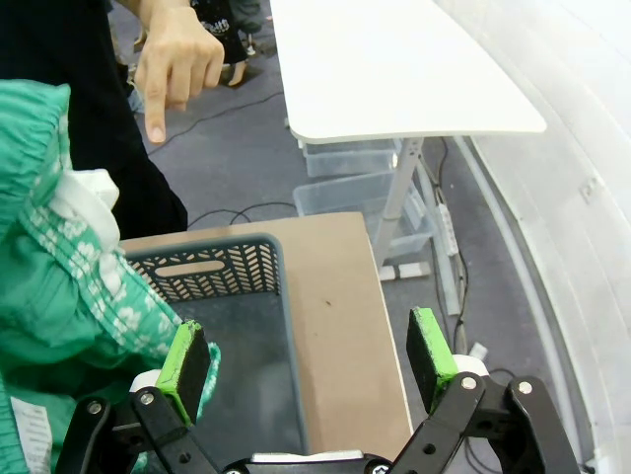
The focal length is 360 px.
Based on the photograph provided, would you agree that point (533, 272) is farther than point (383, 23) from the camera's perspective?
Yes

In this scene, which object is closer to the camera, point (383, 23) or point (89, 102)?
point (89, 102)

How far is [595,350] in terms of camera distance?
1047 millimetres

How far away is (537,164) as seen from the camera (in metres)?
1.322

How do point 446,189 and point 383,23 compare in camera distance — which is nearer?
point 383,23

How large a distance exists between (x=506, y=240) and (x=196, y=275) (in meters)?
1.573

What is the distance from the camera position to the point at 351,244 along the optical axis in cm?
51.1

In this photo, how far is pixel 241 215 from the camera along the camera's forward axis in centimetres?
164.7

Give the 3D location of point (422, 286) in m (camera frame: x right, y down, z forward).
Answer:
(0.454, 0.172, 1.477)

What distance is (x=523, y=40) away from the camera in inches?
47.23

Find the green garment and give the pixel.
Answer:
(59, 276)

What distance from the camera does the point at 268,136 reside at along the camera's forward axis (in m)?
1.918

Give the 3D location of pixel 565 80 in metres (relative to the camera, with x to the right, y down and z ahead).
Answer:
(0.953, -0.632, 1.025)

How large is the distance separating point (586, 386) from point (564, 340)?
23.7cm

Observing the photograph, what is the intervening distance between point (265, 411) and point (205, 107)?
2.071 meters

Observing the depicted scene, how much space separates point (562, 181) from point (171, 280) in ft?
4.681

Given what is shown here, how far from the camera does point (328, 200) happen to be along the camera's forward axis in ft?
5.062

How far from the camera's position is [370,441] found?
37.2cm
